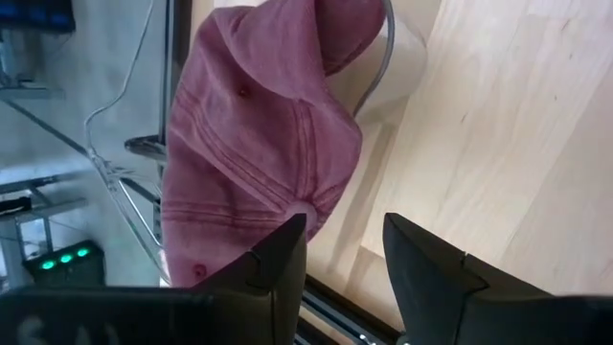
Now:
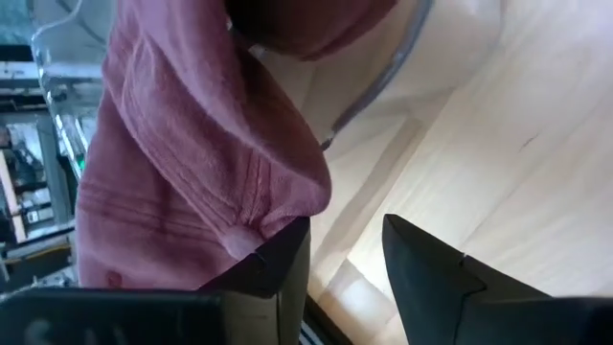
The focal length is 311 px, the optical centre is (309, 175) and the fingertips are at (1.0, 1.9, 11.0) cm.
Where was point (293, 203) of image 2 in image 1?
[334, 176]
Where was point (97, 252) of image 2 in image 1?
[186, 249]
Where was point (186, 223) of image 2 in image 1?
[250, 219]
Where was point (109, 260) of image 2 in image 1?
[196, 254]
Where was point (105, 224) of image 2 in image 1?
[191, 227]
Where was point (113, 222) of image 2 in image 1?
[197, 224]
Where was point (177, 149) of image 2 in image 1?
[248, 154]
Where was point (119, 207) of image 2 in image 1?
[200, 213]
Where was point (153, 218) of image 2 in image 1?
[226, 217]
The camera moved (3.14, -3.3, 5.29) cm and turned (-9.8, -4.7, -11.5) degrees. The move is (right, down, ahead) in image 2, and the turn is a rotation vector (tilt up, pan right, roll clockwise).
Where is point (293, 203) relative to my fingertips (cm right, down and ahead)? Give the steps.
In image 1: (334, 176)
Lens distortion: small
Corrected for the turn = (334, 176) rotated by (9.8, 4.7, 11.5) degrees = (365, 130)
Disparity in y = 130 − 203 = -73 px
Pixels from centre = 130 − 175 = -45 px
Depth = (focal length × move down − pixels from centre × move ahead) ÷ disparity = (311 × (-3.3) − (-45) × 5.29) ÷ (-73) = (-1026.3 − (-238.05)) ÷ (-73) = -788.25 ÷ (-73) = 10.8 cm
Right of the camera = (x − centre x) × depth ÷ focal length = (293 − 309) × 10.8 ÷ 311 = -0.6 cm
Down from the camera = (y − centre y) × depth ÷ focal length = (203 − 175) × 10.8 ÷ 311 = 1.0 cm
From the fingertips = (right, down, depth) − fingertips = (-0.6, 1.0, 10.8) − (1.0, 1.9, 11.0) = (-1.6, -0.9, -0.2) cm
Between the fingers? yes
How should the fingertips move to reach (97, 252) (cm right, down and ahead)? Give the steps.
In image 1: (186, 249)
Lens distortion: small
Corrected for the turn = (186, 249) rotated by (9.8, 4.7, 11.5) degrees = (210, 171)
Disparity in x = 210 − 97 = 113 px
Pixels from centre = 210 − 309 = -99 px
Depth = (focal length × move right − pixels from centre × move ahead) ÷ disparity = (311 × 3.14 − (-99) × 5.29) ÷ 113 = (976.54 − (-523.71)) ÷ 113 = 1500.25 ÷ 113 = 13.3 cm
Right of the camera = (x − centre x) × depth ÷ focal length = (97 − 309) × 13.3 ÷ 311 = -9.1 cm
Down from the camera = (y − centre y) × depth ÷ focal length = (252 − 175) × 13.3 ÷ 311 = 3.3 cm
From the fingertips = (right, down, depth) − fingertips = (-9.1, 3.3, 13.3) − (1.0, 1.9, 11.0) = (-10.1, 1.4, 2.3) cm
Between the fingers? no
